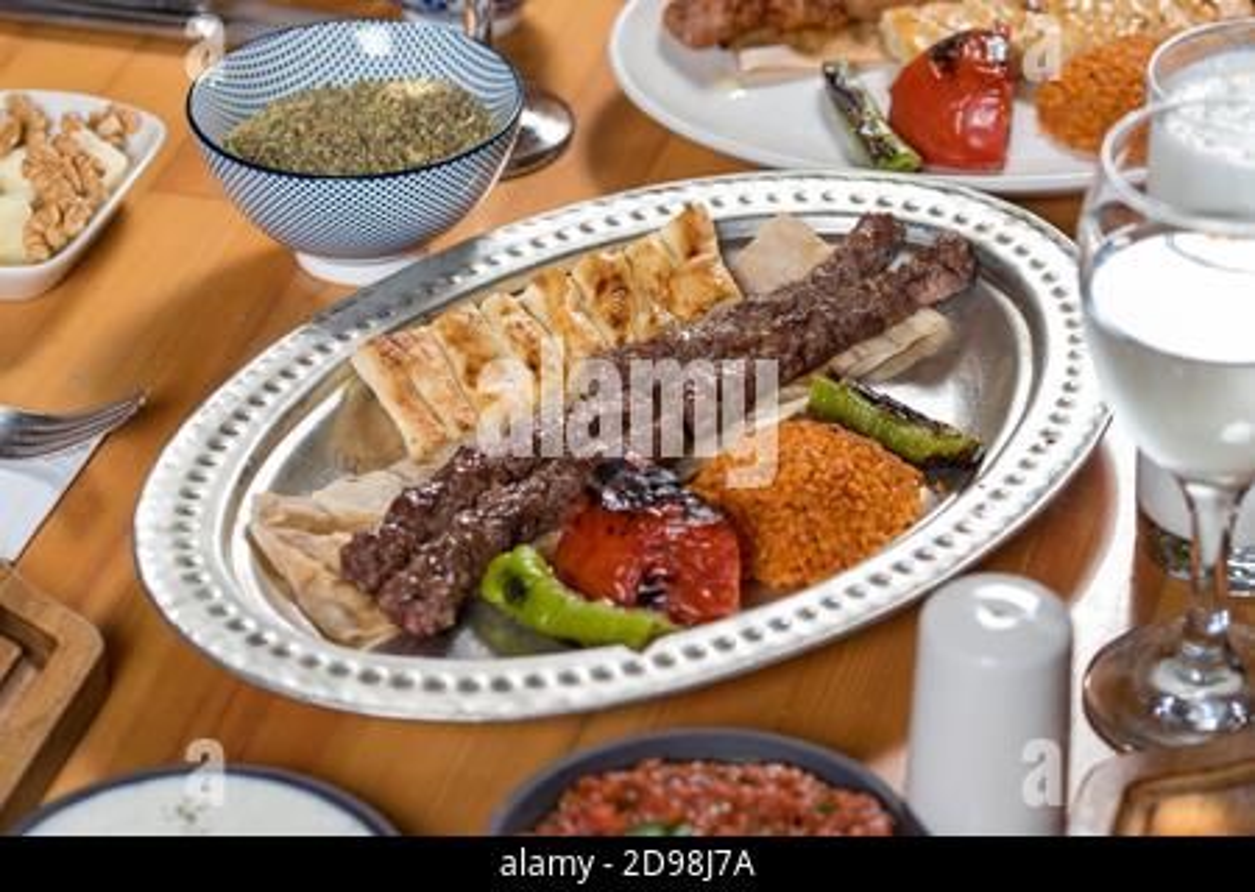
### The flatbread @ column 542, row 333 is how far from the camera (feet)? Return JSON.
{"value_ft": 4}

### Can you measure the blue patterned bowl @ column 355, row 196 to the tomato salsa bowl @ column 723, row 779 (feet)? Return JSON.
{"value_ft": 1}

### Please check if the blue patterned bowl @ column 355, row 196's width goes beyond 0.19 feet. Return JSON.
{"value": true}

